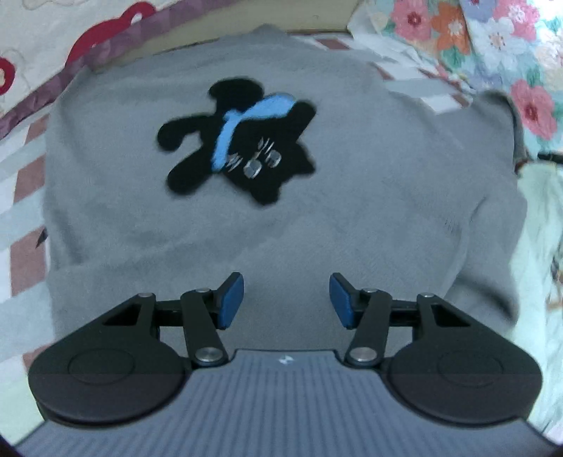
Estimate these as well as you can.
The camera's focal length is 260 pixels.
Report the depth value at the spot at pixel (384, 265). Measure in metres. Reply in plain English.
=> Approximately 0.211 m.
Depth of the spot at pixel (454, 298) from the viewer in metres? Reply in plain English.
=> 0.190 m or so.
From where the camera is, is the spot at pixel (112, 287) the more distant one compared to the spot at pixel (58, 210)? Write 1 for yes and 0 for no.
=> 0
